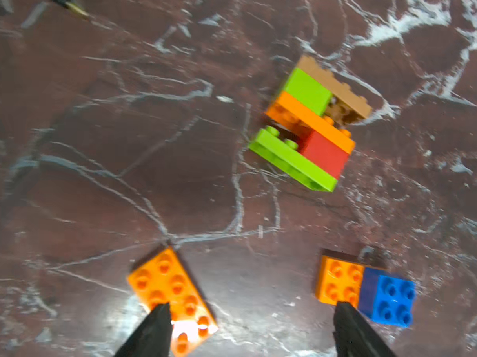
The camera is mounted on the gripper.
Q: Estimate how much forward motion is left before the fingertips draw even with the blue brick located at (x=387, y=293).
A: 6.8 centimeters
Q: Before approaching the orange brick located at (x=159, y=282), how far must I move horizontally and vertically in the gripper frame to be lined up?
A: 6.1 centimeters left; 5.7 centimeters down
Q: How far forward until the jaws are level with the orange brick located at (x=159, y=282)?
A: 6.2 centimeters
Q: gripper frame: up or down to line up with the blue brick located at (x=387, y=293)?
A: down
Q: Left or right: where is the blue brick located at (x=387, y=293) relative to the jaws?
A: right
